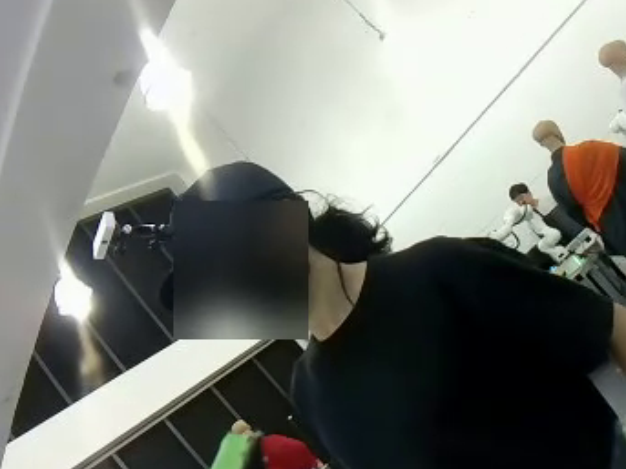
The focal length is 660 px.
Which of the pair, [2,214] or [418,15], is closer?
[2,214]

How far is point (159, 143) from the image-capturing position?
21.473 feet

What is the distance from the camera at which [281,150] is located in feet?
21.444

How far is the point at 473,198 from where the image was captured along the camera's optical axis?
19.261 feet

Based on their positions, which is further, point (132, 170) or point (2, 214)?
point (132, 170)

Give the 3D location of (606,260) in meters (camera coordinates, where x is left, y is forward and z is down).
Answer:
(-2.060, 4.298, 0.180)

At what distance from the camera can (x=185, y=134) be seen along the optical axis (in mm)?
6894

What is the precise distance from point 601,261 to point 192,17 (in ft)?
14.984

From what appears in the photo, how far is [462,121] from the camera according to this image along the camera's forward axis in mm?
5748

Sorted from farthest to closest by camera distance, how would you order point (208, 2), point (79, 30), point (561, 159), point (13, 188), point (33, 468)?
point (208, 2), point (33, 468), point (561, 159), point (13, 188), point (79, 30)

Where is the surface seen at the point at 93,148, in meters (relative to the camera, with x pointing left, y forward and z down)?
(0.762, 2.180, -0.293)

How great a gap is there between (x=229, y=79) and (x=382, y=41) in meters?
1.650

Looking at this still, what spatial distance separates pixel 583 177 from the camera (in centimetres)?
304.2

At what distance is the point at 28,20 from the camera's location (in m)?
1.510

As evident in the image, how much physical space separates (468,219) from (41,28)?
489.4cm

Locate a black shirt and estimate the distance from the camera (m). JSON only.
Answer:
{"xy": [459, 407], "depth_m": 0.816}

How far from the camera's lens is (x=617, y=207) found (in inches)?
117.15

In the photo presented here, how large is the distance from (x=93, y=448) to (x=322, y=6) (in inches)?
185.23
